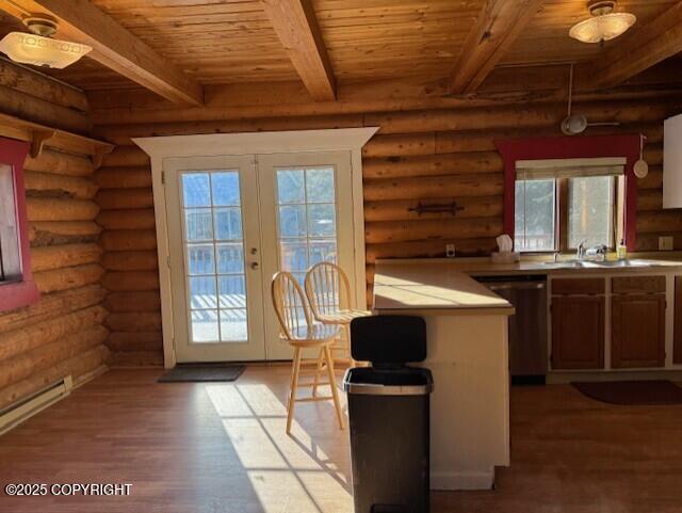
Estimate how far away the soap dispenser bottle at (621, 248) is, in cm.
396.3
